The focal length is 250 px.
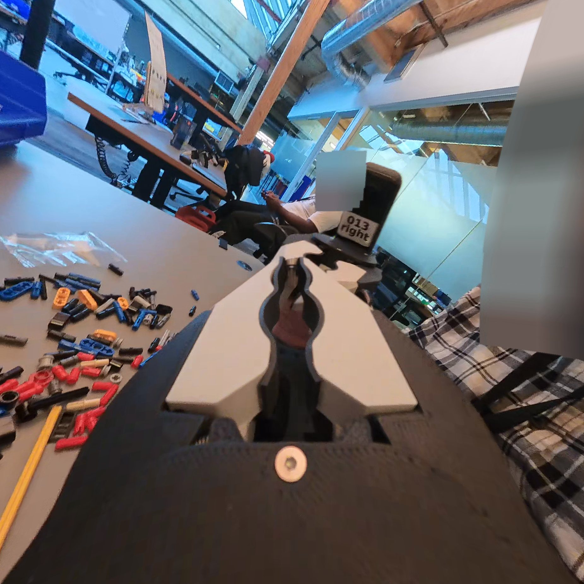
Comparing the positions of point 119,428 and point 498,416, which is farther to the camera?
point 498,416

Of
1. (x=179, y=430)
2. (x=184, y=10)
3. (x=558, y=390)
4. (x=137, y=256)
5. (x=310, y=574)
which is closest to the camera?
(x=310, y=574)

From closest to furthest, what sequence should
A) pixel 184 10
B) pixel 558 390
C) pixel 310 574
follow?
pixel 310 574
pixel 558 390
pixel 184 10

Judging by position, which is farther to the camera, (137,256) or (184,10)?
(184,10)

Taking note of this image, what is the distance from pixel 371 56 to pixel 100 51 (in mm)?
4318

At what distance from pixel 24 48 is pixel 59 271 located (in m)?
1.28

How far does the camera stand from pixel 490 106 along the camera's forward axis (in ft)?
9.30

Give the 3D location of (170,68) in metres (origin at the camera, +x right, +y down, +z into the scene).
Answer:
(-2.368, -4.351, 4.868)

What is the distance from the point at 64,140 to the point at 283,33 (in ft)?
13.88

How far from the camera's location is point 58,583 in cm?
3.7

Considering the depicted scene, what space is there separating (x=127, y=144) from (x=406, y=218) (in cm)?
301.1

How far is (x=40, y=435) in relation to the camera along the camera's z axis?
0.441 feet

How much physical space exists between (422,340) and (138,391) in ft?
1.28

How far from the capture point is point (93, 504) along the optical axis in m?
0.05

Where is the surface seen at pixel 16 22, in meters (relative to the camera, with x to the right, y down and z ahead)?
(-2.421, -2.372, 2.193)

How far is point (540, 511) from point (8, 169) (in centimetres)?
61.5

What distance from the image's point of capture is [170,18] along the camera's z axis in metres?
4.69

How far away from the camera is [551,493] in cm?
18.2

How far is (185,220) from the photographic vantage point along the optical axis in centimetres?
183.9

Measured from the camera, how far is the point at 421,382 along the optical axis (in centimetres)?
6.9

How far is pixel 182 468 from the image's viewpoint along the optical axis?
0.161ft

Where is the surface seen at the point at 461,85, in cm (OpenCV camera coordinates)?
(163.2, -199.5, 240.9)

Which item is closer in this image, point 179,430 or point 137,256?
point 179,430
